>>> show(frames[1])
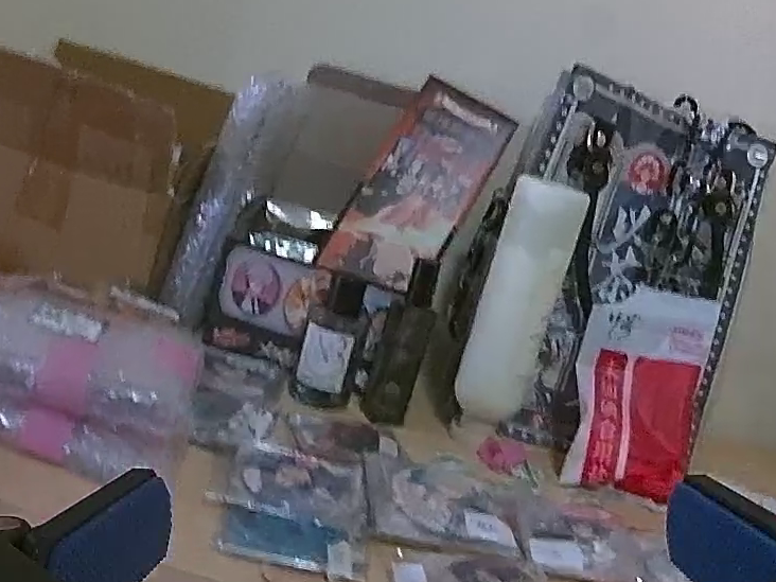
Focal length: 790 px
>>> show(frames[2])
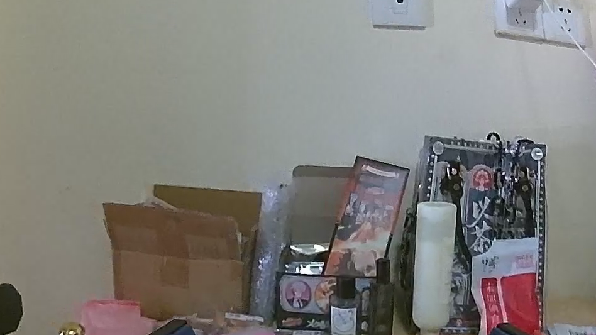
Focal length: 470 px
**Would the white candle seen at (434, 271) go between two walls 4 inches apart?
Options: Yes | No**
Yes

